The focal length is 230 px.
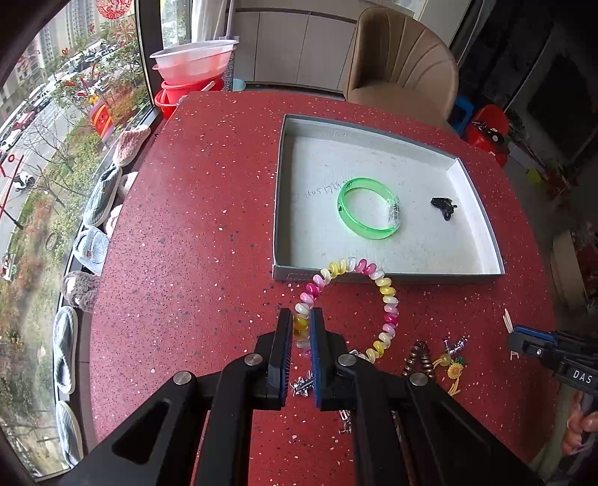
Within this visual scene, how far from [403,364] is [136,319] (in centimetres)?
25.0

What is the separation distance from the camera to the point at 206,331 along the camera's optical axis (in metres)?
0.173

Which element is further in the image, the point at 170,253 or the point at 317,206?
the point at 317,206

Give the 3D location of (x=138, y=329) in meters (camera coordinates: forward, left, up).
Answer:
(0.159, 0.145, -0.066)

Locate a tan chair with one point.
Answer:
(400, 60)

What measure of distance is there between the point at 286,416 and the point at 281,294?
10.6 centimetres

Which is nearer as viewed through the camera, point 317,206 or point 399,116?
point 317,206

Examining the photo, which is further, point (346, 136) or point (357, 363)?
point (346, 136)

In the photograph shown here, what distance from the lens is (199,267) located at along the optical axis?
0.194 m

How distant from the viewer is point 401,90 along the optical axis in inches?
29.54

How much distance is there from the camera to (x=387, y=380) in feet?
0.217

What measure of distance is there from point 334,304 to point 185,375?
0.507 feet

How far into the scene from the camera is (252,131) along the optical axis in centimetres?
28.3

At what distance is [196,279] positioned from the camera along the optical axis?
0.189 m

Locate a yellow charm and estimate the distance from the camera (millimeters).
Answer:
[454, 370], 181 millimeters

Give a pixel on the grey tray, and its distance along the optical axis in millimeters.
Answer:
[411, 249], 236 millimeters

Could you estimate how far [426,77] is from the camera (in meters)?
0.681

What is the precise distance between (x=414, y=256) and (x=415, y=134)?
10.98 inches

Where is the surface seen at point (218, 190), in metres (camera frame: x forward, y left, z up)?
(0.232, 0.091, 0.071)

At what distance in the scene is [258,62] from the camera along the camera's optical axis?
1087 mm

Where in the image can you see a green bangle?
(368, 211)
